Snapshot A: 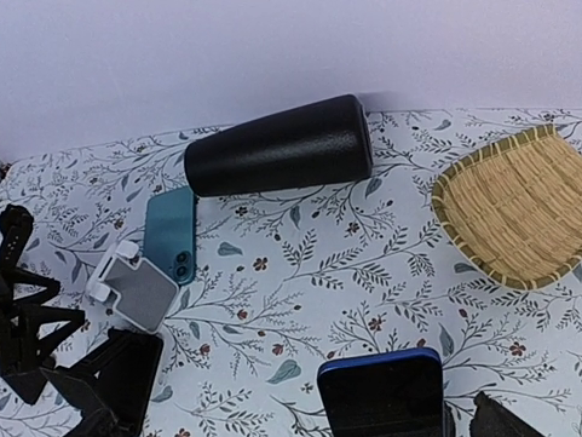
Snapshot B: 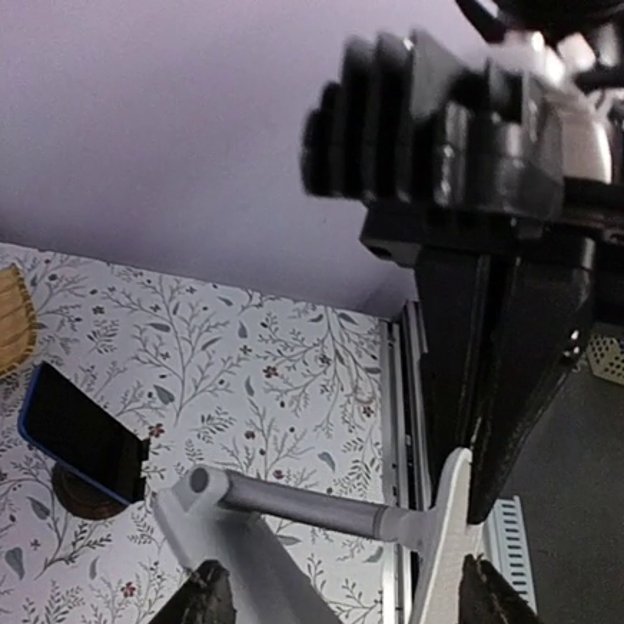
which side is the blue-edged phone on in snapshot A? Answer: Right
